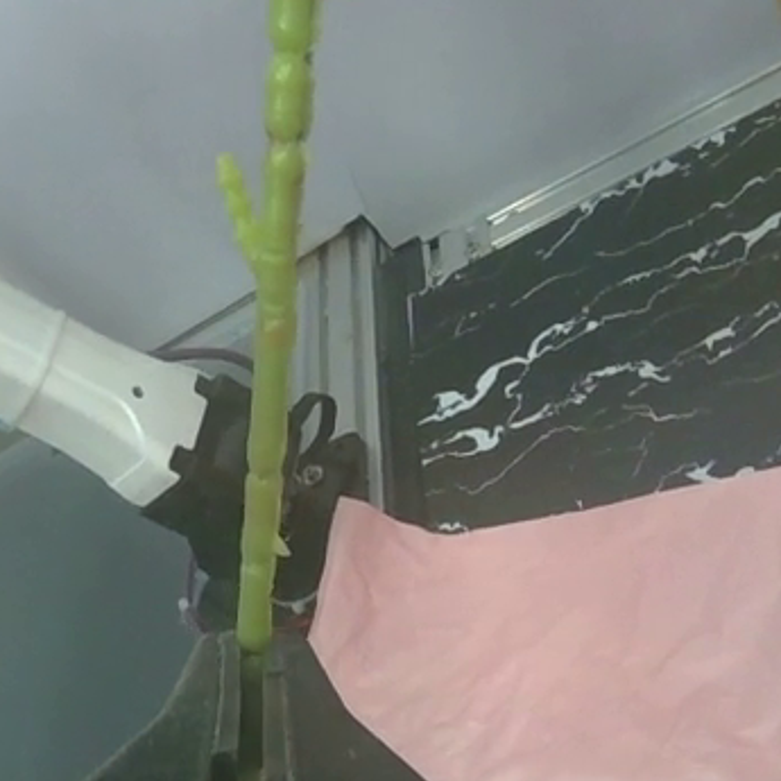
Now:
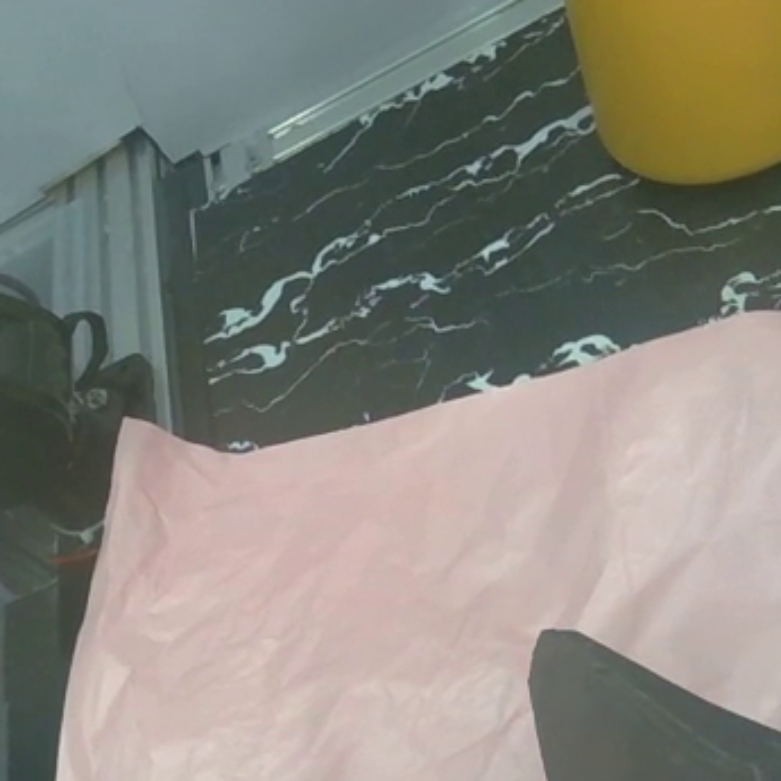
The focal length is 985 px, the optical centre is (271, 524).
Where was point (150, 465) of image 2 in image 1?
[362, 542]
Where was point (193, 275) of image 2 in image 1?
[409, 358]
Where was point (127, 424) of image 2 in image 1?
[342, 502]
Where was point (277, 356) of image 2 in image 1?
[490, 440]
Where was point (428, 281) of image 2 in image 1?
[648, 369]
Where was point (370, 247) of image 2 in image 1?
[587, 334]
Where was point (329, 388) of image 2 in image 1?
[542, 473]
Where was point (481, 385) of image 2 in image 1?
[700, 476]
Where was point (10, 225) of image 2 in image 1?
[236, 307]
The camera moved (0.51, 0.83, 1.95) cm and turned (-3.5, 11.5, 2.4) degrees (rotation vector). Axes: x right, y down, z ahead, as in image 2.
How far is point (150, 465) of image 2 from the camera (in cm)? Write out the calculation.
In image 1: (362, 542)
Lens distortion: small
Without the rotation = (362, 542) rotated by (3.5, -11.5, -2.4) degrees = (163, 482)
Disparity in y = 482 − 465 = 17 px
Pixels from centre = 482 − 524 = -42 px
Depth = (focal length × move down − pixels from centre × move ahead) ÷ disparity = (985 × 0.83 − (-42) × 1.95) ÷ 17 = (817.55 − (-81.9)) ÷ 17 = 899.45 ÷ 17 = 52.9 cm
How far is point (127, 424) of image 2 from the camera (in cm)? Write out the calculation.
In image 1: (342, 502)
Lens distortion: small
Without the rotation = (342, 502) rotated by (3.5, -11.5, -2.4) degrees = (141, 442)
Disparity in y = 442 − 424 = 18 px
Pixels from centre = 442 − 524 = -82 px
Depth = (focal length × move down − pixels from centre × move ahead) ÷ disparity = (985 × 0.83 − (-82) × 1.95) ÷ 18 = (817.55 − (-159.9)) ÷ 18 = 977.45 ÷ 18 = 54.3 cm
